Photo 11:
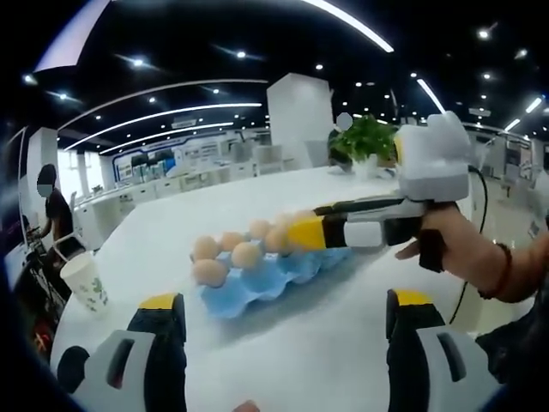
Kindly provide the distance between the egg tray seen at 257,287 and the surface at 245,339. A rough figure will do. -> 6 cm
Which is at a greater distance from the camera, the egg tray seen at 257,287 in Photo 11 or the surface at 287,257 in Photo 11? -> the surface at 287,257 in Photo 11
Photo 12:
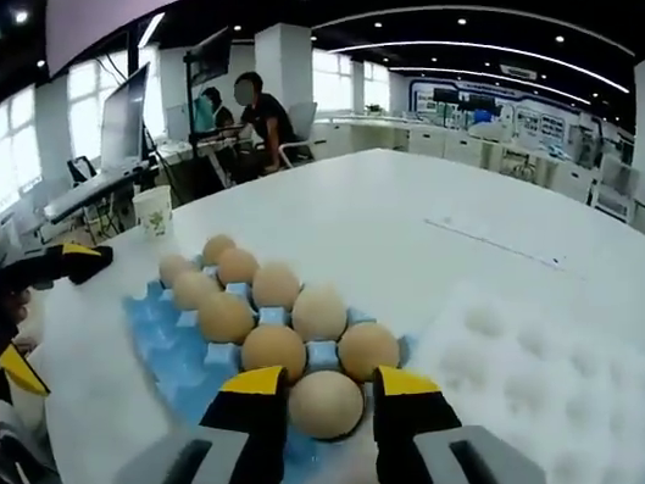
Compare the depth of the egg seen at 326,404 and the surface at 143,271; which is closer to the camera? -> the egg seen at 326,404
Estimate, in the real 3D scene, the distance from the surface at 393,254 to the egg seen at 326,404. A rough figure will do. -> 24 cm
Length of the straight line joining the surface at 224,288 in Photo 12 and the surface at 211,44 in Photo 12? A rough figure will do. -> 178 cm
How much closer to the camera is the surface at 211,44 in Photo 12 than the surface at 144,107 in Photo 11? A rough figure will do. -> 188 cm
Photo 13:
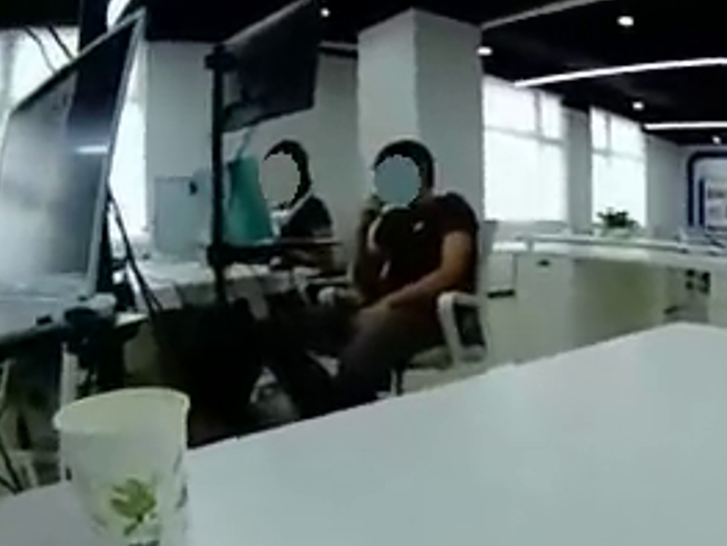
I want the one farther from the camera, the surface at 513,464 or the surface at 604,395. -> the surface at 604,395
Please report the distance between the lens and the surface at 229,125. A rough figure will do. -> 176 cm
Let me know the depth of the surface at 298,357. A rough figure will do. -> 200 cm
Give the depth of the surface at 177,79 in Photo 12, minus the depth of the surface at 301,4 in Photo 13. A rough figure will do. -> 182 cm
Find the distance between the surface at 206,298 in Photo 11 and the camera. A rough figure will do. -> 17 cm
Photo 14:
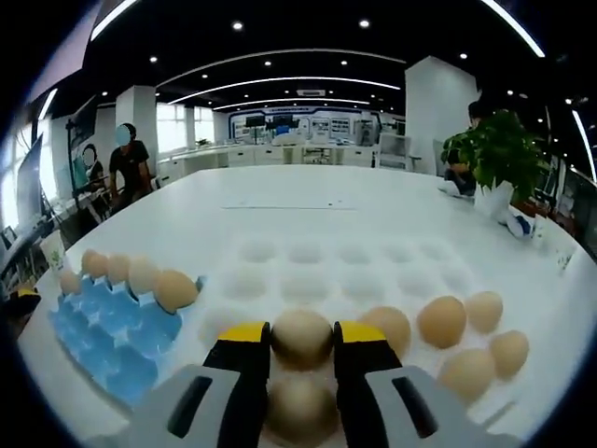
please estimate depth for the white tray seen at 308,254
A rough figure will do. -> 21 cm
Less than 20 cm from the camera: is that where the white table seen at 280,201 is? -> no
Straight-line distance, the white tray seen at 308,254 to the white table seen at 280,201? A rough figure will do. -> 27 cm
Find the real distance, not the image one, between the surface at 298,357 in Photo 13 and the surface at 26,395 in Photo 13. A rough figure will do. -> 108 cm
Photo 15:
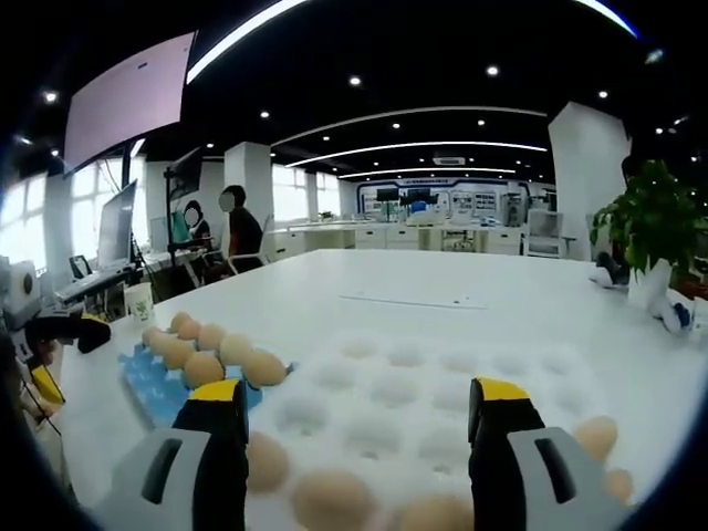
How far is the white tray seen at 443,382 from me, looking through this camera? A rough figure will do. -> 17 cm
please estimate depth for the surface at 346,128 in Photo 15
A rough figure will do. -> 410 cm
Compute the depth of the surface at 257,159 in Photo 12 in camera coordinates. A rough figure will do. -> 192 cm
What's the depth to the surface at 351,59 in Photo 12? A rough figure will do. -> 512 cm
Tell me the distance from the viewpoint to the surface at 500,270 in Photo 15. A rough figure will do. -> 62 cm
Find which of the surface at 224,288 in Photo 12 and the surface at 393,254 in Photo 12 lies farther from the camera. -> the surface at 393,254 in Photo 12
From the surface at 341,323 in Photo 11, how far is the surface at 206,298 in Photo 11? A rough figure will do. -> 14 cm
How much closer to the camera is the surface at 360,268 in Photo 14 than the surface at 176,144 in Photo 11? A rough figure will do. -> 447 cm
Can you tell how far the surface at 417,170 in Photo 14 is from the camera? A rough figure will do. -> 261 cm
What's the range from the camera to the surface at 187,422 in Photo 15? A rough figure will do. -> 6 cm
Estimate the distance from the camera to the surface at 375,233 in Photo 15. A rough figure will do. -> 277 cm
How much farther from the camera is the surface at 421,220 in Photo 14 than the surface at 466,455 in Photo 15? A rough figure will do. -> 26 cm
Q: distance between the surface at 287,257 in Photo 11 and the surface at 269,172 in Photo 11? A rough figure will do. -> 298 cm
